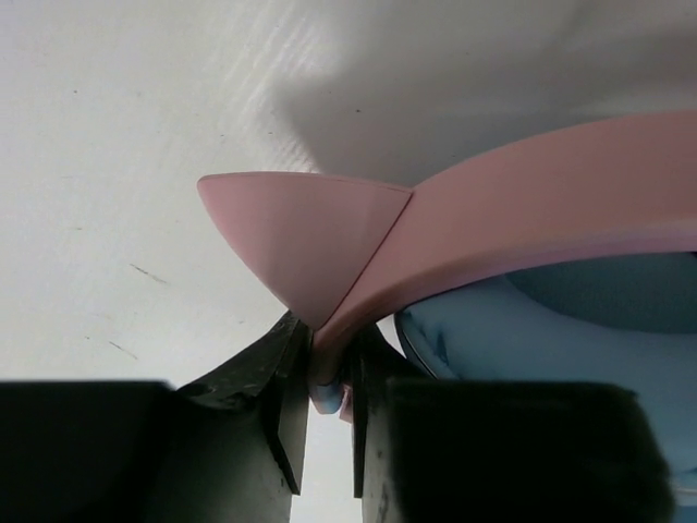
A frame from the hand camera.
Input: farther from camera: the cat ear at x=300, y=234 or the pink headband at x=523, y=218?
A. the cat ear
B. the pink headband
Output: A
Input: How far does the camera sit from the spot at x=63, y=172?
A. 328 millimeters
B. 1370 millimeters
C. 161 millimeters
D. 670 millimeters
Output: C
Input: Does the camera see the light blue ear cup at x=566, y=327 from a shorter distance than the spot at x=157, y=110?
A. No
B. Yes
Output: B
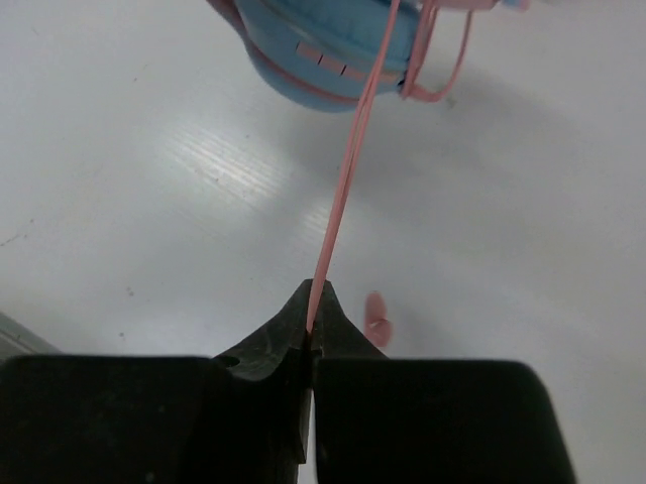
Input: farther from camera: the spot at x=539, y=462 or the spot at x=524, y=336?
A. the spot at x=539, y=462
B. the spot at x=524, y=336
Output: B
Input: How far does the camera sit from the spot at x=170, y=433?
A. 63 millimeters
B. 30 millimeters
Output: B
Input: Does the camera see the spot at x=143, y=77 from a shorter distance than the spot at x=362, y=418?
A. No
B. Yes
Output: A
